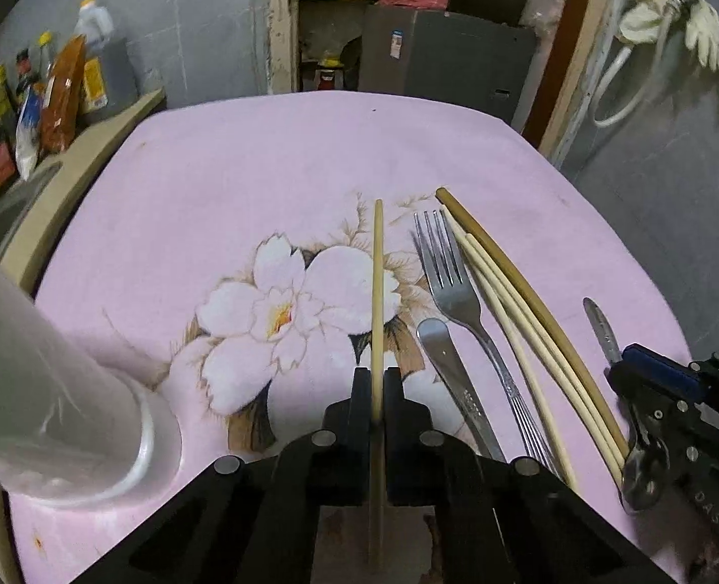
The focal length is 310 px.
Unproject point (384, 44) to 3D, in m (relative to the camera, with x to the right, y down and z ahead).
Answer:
(0.076, -0.876, 0.836)

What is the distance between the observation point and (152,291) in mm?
142

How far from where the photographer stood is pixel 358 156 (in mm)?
220

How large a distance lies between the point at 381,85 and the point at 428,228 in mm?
1070

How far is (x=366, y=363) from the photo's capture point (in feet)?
0.42

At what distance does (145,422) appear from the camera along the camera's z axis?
87 millimetres

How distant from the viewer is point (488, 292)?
0.16 metres

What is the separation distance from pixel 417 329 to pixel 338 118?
221 mm

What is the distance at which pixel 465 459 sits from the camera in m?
0.07

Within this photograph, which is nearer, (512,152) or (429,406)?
(429,406)

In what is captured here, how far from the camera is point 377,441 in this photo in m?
0.10

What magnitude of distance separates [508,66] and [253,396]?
120.4 cm

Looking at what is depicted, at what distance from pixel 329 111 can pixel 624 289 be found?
0.30m

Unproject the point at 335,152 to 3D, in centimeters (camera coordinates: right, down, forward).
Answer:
(-2.0, -10.7, 22.1)

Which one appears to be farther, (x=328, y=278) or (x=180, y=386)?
(x=328, y=278)

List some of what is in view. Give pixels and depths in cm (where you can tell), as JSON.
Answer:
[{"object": "pink flowered cloth", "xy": [270, 170], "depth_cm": 20.4}, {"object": "fork", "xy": [450, 281], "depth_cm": 15.9}, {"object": "single pale chopstick", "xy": [377, 281], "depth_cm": 15.3}, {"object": "tall white container", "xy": [68, 387]}, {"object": "spoon", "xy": [447, 367], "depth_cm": 13.1}]

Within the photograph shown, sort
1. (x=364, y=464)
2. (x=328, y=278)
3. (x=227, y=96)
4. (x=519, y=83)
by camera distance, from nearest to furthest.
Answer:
(x=364, y=464), (x=328, y=278), (x=227, y=96), (x=519, y=83)

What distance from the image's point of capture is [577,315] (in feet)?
0.49
